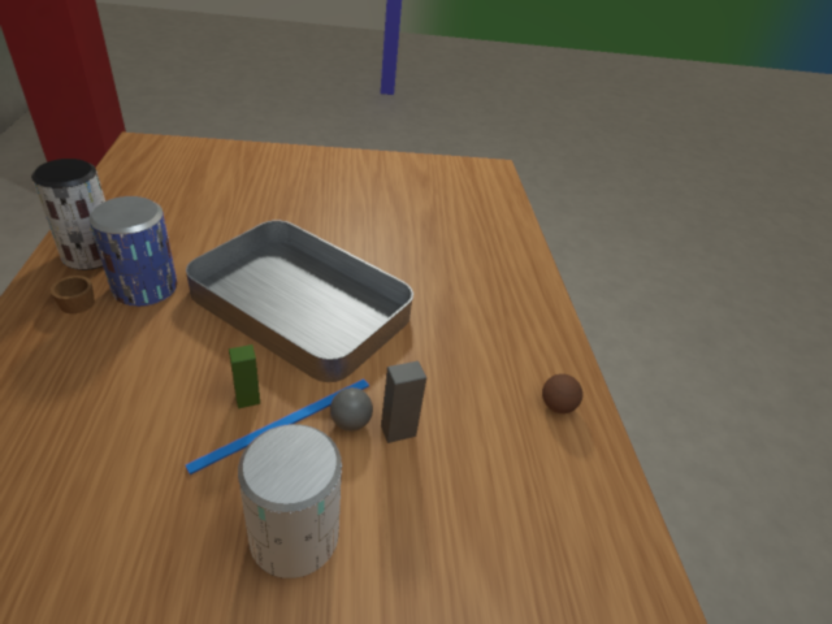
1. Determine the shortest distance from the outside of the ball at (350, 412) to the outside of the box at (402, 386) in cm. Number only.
1
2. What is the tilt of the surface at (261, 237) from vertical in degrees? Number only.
0
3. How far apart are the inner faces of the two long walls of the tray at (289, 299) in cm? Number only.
16
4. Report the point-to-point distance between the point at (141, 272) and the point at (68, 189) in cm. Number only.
12
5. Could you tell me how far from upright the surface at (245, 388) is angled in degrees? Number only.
0
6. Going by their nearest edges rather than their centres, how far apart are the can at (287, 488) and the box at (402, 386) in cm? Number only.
9
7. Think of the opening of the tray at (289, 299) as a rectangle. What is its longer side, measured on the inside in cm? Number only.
24
